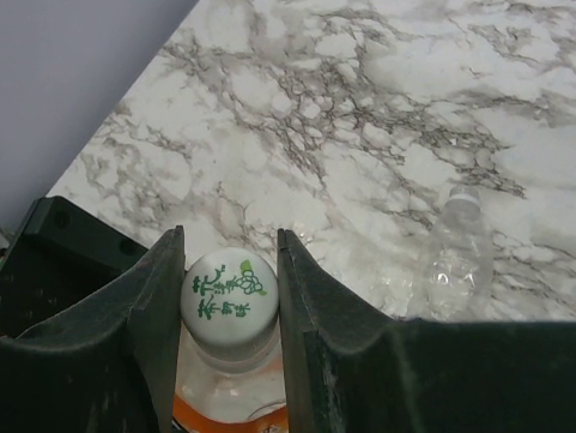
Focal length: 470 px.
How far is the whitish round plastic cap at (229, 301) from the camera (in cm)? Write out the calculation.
Actual size ≈ 3.2 cm
Edge pixels: (229, 247), (229, 361)
Size in the image = 361 − 247 = 114 px
Depth = focal length × actual size ÷ size in the image = 470 × 3.2 ÷ 114 = 13.2 cm
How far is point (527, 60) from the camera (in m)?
0.51
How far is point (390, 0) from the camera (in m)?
0.61
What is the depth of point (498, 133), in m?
0.49
